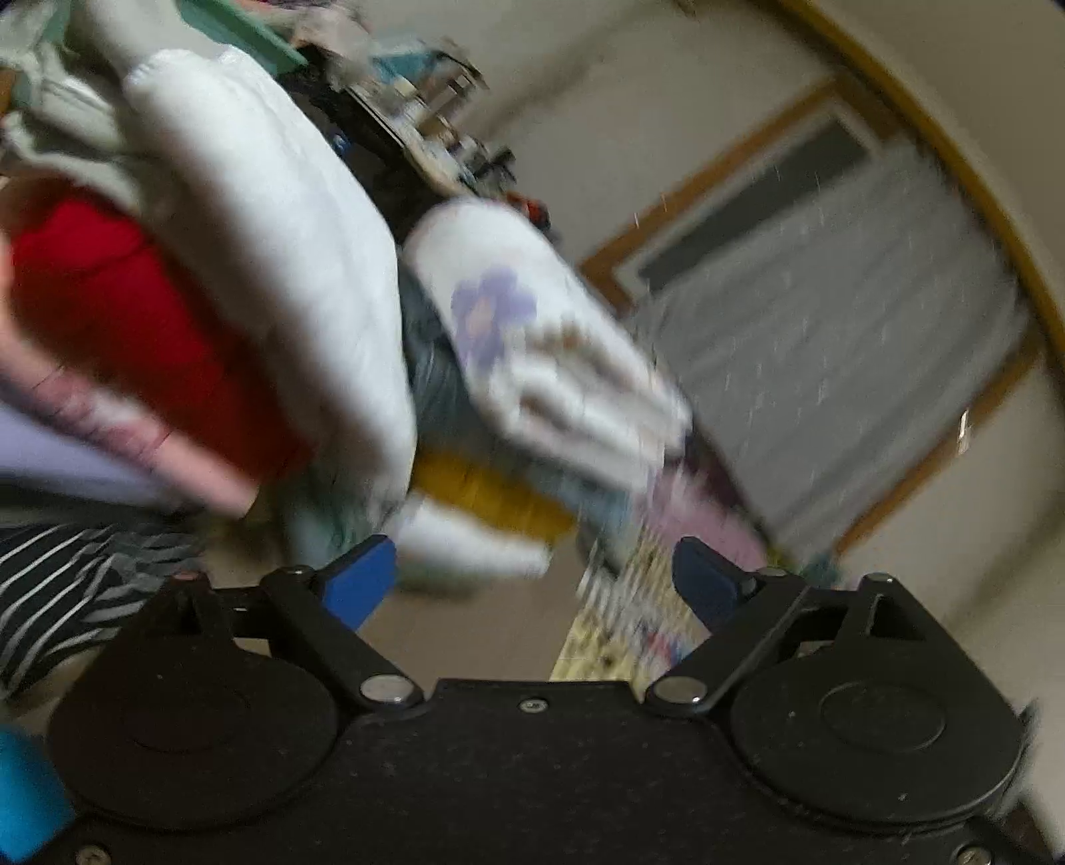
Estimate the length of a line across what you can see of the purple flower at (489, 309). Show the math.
Physical size ≈ 4.6 cm
Opposite edges: (457, 349), (517, 276)
Size in pixels = √((517 − 457)² + (349 − 276)²) = 94 px
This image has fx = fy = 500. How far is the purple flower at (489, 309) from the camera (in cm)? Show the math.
Depth = focal length × physical size ÷ size in pixels = 500 × 4.6 ÷ 94 = 24.5 cm
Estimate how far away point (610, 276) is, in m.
1.84
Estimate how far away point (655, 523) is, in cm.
132.2
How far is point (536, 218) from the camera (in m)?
1.72
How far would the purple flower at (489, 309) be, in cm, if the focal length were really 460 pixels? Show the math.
Depth = focal length × physical size ÷ size in pixels = 460 × 4.6 ÷ 94 = 22.5 cm
